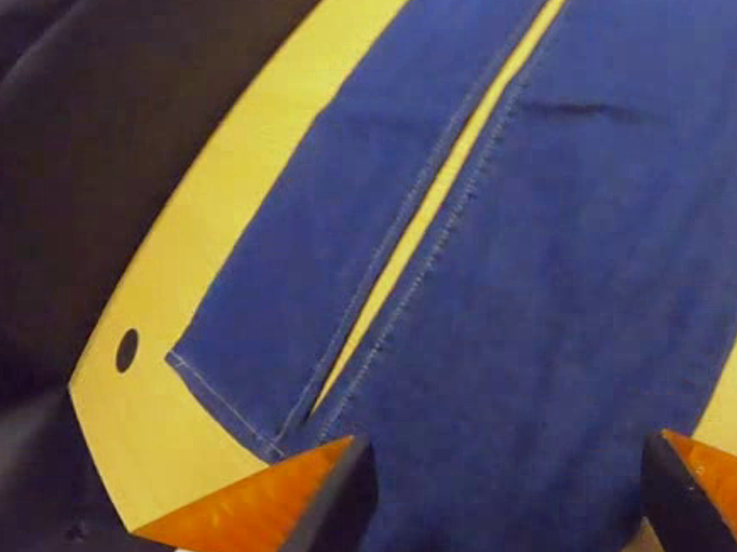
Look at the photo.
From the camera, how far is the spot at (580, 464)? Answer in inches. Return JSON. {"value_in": 7.2}
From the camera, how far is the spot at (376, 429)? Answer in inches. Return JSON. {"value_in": 9.9}
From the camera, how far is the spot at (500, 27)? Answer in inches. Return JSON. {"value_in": 13.2}
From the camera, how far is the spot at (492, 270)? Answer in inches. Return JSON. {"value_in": 9.9}
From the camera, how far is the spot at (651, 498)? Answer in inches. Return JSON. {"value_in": 4.9}
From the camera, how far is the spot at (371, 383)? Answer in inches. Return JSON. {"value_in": 10.5}
